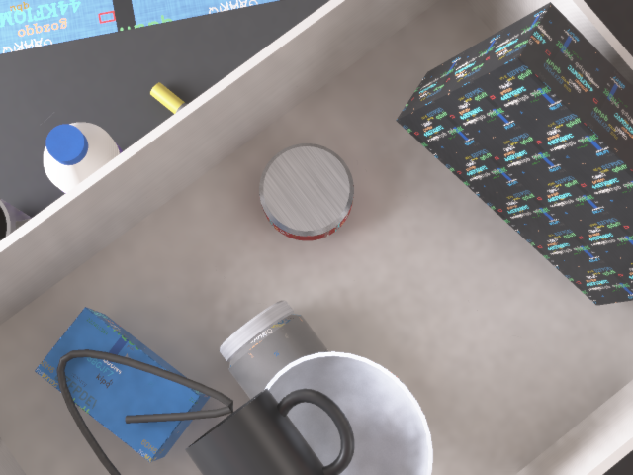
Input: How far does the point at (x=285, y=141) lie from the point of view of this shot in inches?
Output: 34.9
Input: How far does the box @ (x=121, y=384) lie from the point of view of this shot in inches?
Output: 30.6
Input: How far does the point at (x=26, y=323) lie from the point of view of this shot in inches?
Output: 33.8
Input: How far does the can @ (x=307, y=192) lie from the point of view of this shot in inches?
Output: 33.1
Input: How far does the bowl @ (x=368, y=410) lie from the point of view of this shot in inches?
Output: 29.3
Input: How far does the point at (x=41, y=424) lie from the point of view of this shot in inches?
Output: 33.2
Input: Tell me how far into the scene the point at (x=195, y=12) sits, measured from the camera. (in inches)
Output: 65.2
